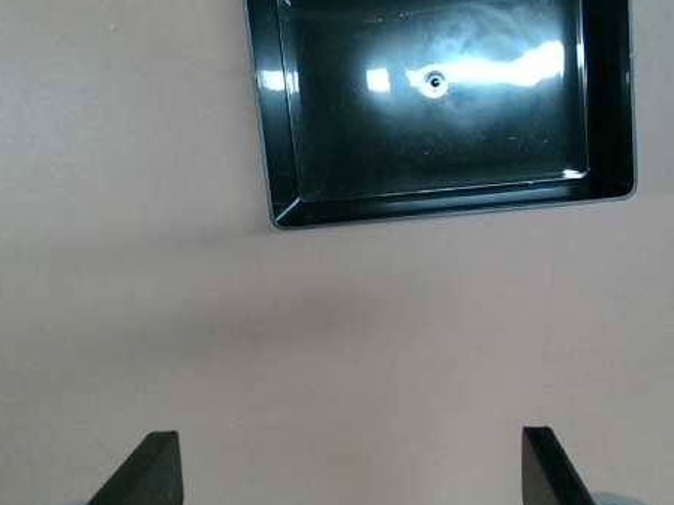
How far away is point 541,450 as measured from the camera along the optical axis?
0.132 meters

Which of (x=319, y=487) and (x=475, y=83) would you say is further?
(x=319, y=487)

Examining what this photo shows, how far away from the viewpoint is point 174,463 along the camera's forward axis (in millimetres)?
151

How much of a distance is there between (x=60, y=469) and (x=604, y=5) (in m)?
0.766

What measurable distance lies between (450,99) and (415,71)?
0.045m

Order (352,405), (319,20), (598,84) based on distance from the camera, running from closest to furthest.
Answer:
(598,84) < (319,20) < (352,405)

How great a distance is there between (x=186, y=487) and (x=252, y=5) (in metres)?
0.532

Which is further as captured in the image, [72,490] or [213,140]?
[72,490]

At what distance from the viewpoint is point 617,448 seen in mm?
630

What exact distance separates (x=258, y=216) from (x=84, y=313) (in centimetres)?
22.3

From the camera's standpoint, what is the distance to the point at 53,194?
0.635 meters

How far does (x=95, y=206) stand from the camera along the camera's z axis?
24.93 inches

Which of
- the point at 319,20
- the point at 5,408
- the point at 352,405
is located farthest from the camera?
the point at 5,408

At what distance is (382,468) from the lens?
0.664 metres

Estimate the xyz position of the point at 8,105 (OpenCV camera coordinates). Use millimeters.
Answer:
(-337, -152, 619)

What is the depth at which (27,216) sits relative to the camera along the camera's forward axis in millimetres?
642

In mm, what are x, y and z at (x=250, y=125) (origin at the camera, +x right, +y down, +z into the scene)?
(-87, -131, 599)

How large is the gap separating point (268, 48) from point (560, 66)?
0.289m

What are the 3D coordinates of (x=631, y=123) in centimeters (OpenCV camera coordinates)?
(26.1, -11.4, 48.7)

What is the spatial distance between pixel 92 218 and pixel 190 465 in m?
0.299

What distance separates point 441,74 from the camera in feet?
1.866

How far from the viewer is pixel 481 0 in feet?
1.807

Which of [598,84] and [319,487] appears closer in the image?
[598,84]
